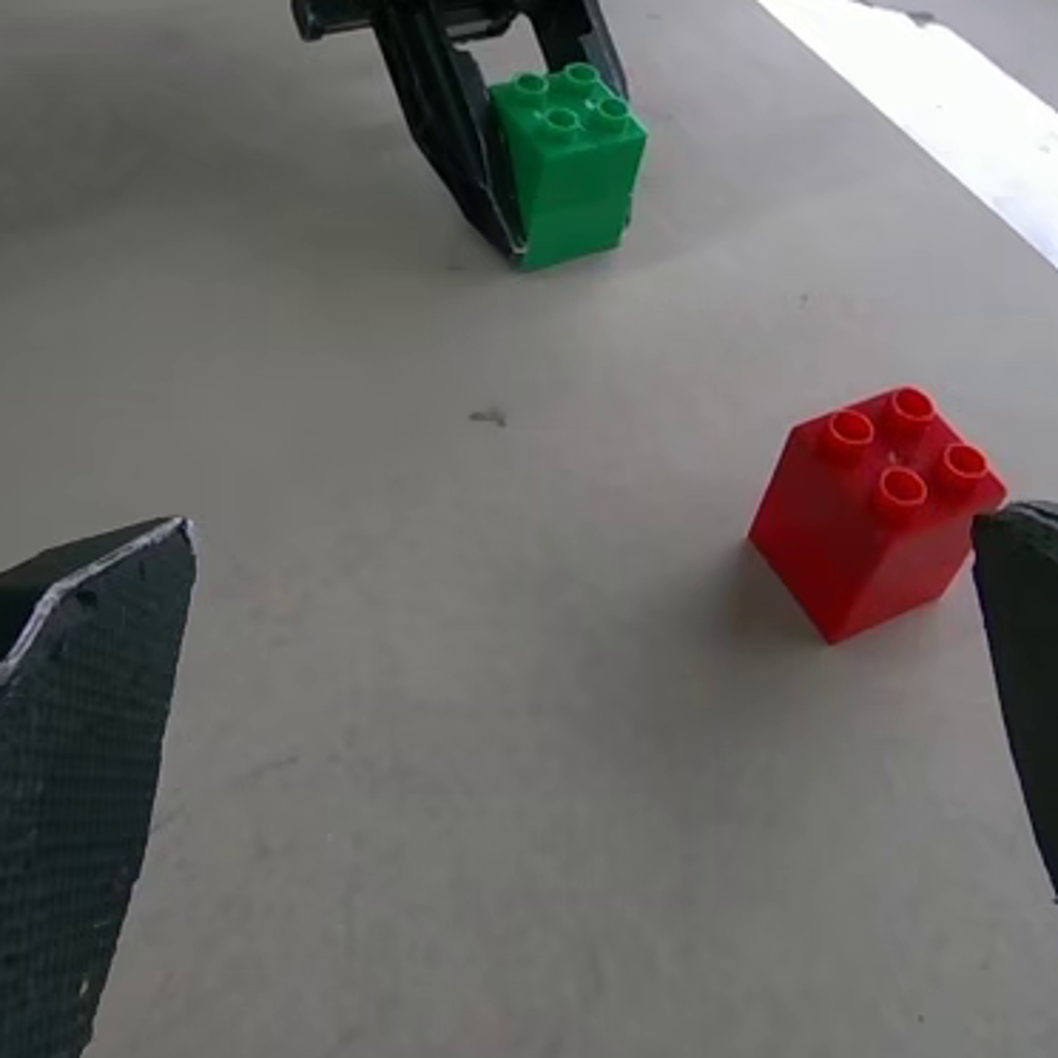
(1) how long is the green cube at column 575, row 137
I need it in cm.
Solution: 4.6 centimeters
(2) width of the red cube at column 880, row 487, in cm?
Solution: 4.5 centimeters
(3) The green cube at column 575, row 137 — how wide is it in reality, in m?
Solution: 0.032 meters
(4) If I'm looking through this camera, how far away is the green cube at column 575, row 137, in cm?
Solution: 27.1 centimeters
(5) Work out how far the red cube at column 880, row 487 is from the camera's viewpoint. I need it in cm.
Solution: 20.1 centimeters
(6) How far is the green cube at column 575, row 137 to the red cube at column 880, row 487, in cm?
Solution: 11.8 centimeters
